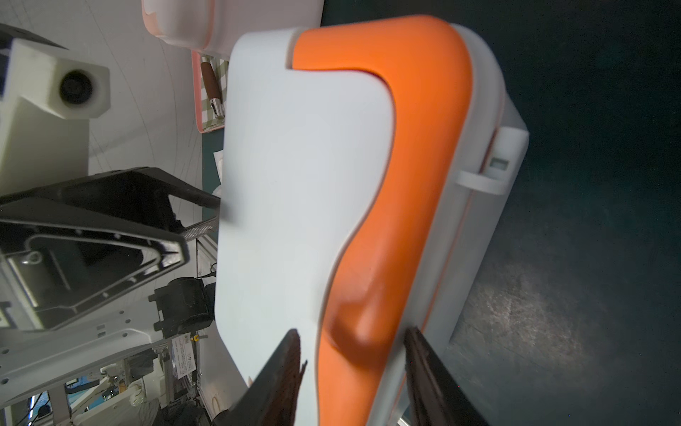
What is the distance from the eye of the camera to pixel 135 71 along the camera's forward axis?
53.3 cm

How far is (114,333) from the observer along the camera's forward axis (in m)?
0.36

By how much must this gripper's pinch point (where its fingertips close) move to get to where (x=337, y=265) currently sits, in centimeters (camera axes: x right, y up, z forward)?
(-0.4, 2.9, 0.3)

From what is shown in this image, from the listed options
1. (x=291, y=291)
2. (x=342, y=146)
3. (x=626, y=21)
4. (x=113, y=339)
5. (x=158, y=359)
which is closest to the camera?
(x=342, y=146)

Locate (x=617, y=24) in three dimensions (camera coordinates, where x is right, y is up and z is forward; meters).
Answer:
(0.166, 0.105, 0.145)

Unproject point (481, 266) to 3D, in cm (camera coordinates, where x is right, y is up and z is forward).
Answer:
(11.6, -4.6, 20.4)

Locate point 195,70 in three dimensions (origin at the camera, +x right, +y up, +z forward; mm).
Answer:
(-368, 318, 585)

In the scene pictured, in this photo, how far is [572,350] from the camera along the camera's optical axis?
6.64 inches

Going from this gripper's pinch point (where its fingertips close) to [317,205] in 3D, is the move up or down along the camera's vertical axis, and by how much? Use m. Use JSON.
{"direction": "up", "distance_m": 0.052}

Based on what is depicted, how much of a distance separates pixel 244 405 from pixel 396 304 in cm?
5.5

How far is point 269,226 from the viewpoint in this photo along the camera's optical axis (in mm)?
131

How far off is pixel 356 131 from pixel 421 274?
0.176ft

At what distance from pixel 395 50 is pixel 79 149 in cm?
19.4

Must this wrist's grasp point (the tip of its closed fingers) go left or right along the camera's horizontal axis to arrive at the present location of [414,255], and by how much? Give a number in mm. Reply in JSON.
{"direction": "right", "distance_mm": 23}

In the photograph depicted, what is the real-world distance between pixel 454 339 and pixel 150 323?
1.497ft

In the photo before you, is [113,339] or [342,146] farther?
[113,339]

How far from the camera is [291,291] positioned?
121 mm

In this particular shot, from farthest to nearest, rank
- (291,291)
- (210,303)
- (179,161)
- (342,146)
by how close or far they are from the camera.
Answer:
(179,161) > (210,303) > (291,291) > (342,146)

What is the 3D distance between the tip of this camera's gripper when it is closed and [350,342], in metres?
0.006

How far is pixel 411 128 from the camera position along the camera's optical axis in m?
0.07

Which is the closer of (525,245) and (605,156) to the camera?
(605,156)

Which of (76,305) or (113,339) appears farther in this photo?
(113,339)

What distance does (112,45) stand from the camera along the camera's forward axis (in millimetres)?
498

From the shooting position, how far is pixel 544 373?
0.591 ft

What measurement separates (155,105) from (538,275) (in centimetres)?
77.5

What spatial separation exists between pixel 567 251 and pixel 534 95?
4.21 inches

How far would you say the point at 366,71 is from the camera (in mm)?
82
